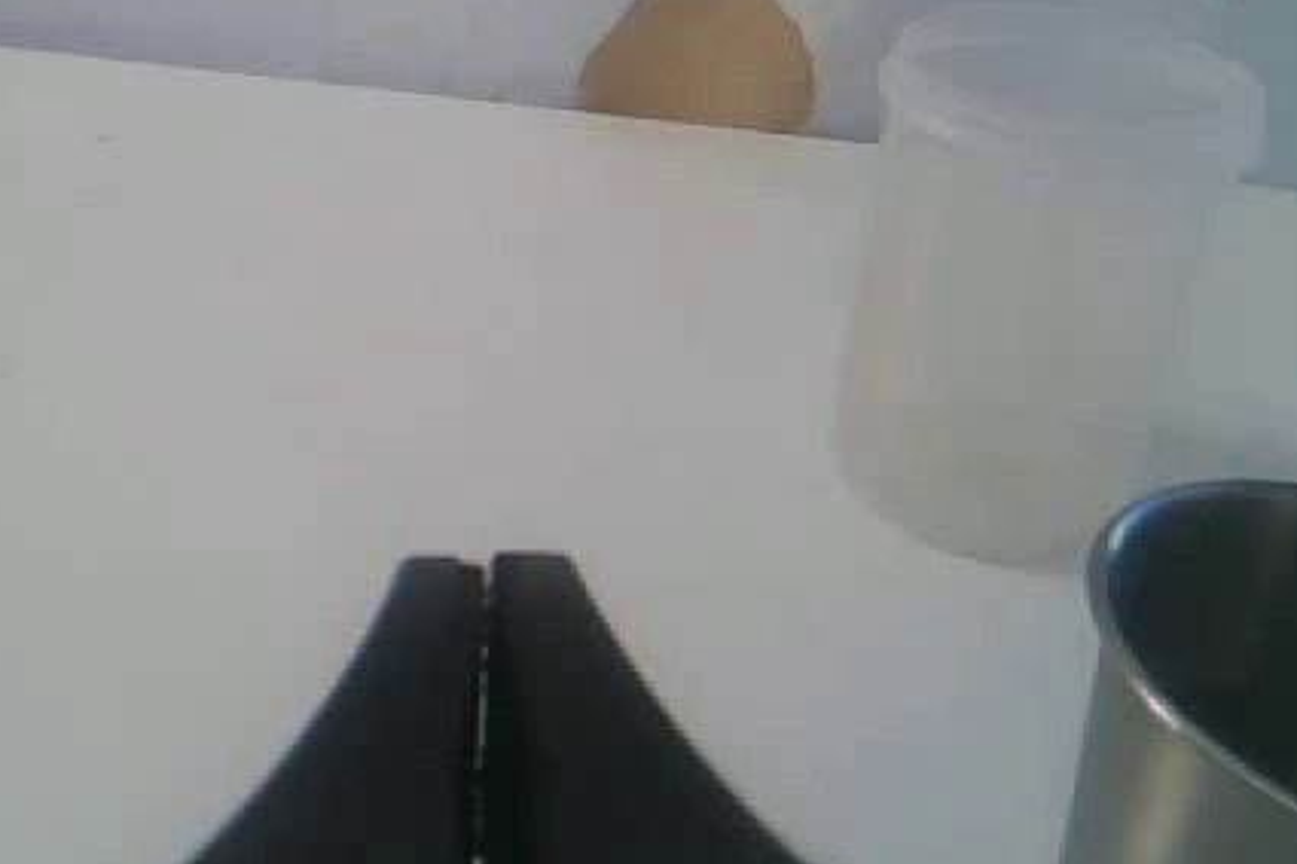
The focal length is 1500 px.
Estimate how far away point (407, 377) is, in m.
0.514
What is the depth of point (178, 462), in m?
0.465
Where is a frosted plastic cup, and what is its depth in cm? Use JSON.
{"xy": [1063, 151], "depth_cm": 38.6}
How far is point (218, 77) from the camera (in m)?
0.750
